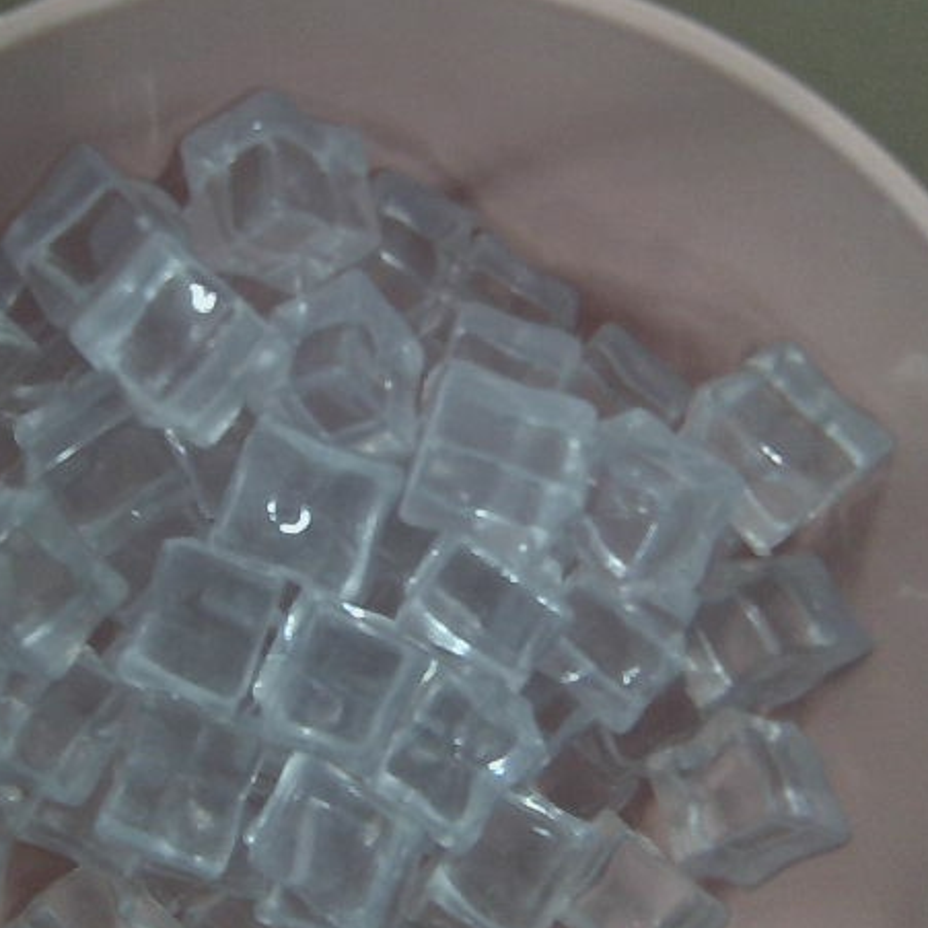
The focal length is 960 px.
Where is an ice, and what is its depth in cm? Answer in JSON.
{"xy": [774, 416], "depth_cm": 15.0}
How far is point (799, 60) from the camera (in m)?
0.206
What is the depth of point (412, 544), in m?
0.149
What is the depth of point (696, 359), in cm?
16.8
